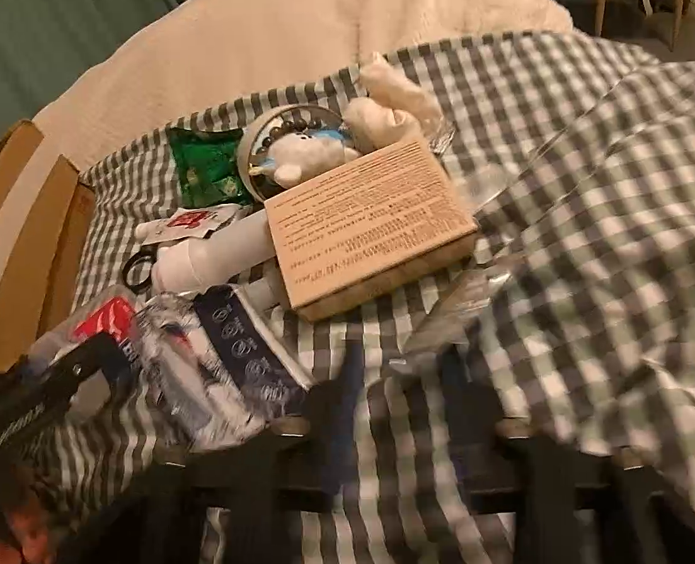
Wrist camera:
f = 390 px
Does point <99, 131> lie beyond 7 in of the camera?
yes
What's the camera depth reading for point <340, 138>?
approximately 9.4 in
Estimate the true distance between point <99, 131> and point <340, 138>.
approximately 15.9 in
Depth of point <617, 243> from the viewer?
approximately 5.1 in
Where along the depth axis is point <163, 252>, counting from the camera?
approximately 9.6 in
Okay, how far behind point <549, 125> does point <85, 269> sit?
approximately 4.3 in
Camera-to-point <285, 233> range?
approximately 8.1 in
